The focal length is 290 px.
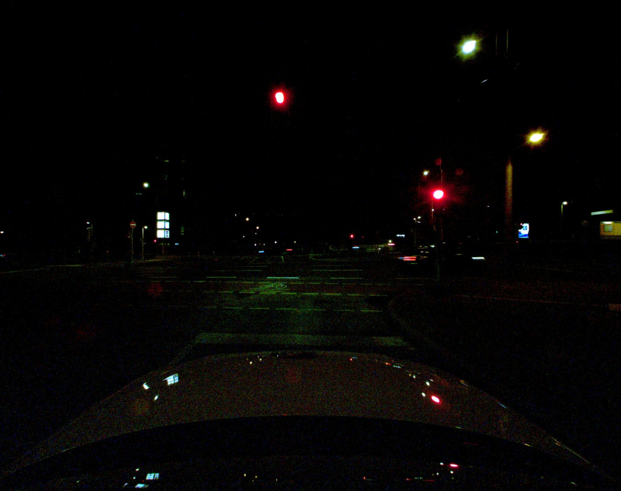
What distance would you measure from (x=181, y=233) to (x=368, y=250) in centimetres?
4132

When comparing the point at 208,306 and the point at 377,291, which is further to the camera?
the point at 377,291

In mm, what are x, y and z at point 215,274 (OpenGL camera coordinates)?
(-4997, -1519, -14625)

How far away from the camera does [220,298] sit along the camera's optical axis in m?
8.07

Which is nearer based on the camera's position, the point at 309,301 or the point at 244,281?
the point at 309,301

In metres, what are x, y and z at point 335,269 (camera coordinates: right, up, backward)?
(1.45, -1.43, -17.25)

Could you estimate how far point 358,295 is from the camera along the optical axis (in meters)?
8.87

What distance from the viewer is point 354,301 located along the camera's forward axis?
7885mm

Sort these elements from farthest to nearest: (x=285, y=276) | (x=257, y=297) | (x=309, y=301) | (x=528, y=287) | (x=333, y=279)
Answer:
1. (x=285, y=276)
2. (x=333, y=279)
3. (x=528, y=287)
4. (x=257, y=297)
5. (x=309, y=301)

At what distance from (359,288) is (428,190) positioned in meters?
46.0

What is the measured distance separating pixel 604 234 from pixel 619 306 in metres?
38.3

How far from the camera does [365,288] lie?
10.3m

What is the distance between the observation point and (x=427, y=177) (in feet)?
167

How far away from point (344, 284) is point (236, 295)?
4.39 m

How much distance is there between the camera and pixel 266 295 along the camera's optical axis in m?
8.66

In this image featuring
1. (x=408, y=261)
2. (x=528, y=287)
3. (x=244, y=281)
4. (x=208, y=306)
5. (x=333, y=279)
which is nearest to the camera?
(x=208, y=306)

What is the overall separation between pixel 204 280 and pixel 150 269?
10.8 m

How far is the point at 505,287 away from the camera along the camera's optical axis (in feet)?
31.5

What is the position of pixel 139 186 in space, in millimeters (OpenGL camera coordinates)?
(-36272, 12179, -57584)

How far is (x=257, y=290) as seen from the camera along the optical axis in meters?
9.60

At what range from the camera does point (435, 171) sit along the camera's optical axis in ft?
29.6

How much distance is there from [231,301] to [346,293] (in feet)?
12.0

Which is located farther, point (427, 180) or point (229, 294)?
point (427, 180)
